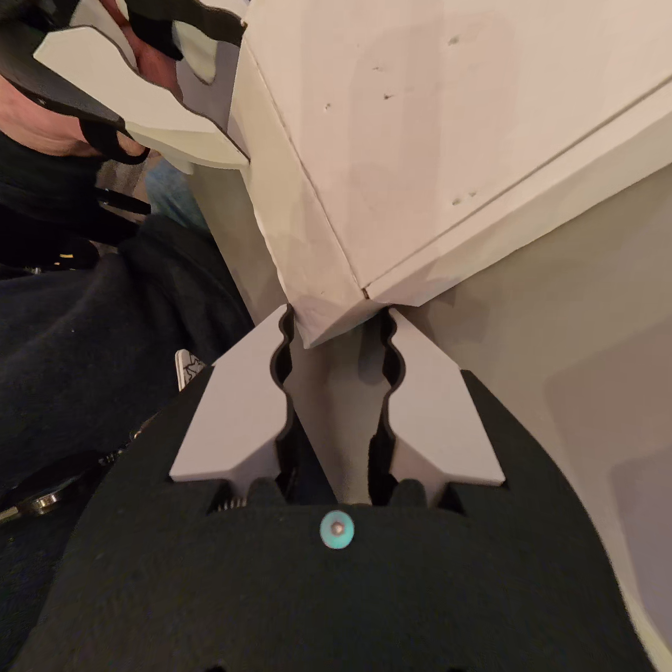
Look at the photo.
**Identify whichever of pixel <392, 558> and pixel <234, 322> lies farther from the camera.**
Pixel <234, 322>

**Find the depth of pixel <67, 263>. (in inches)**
Around 12.1in

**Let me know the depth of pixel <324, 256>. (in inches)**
Around 4.6in

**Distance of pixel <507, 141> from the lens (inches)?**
Around 2.9in

